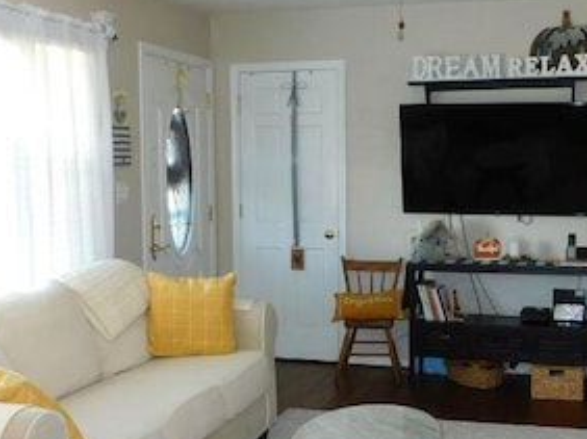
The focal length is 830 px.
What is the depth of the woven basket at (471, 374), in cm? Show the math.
Endpoints: (446, 375), (504, 376)
Actual span ≈ 36.3 cm
Span in pixels = sqrt((504 - 446)^2 + (376 - 375)^2) = 58 px
Distance from the camera = focal length * actual span / span in pixels = 830 * 36.3 / 58 = 519.5 cm
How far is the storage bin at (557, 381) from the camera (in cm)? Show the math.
Endpoints: (529, 382), (585, 385)
Actual span ≈ 33.7 cm
Span in pixels = sqrt((585 - 529)^2 + (385 - 382)^2) = 56 px
Distance from the camera = focal length * actual span / span in pixels = 830 * 33.7 / 56 = 499.5 cm
